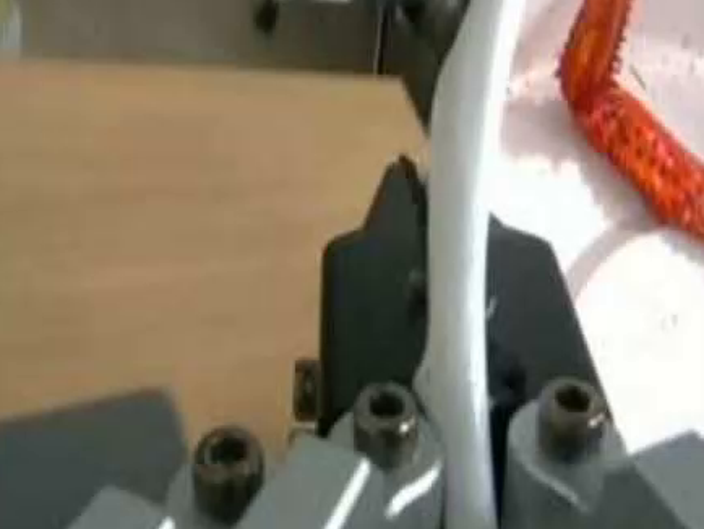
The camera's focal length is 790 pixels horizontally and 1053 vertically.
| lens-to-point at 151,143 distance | 638 millimetres. |
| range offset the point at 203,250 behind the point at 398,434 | 511 millimetres. |
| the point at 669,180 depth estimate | 211 millimetres. |
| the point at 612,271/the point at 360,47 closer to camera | The point at 612,271. |
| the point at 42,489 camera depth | 463 millimetres. |
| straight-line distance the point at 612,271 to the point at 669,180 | 27 millimetres. |
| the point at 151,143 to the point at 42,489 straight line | 246 millimetres. |
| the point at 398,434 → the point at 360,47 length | 2297 millimetres. |
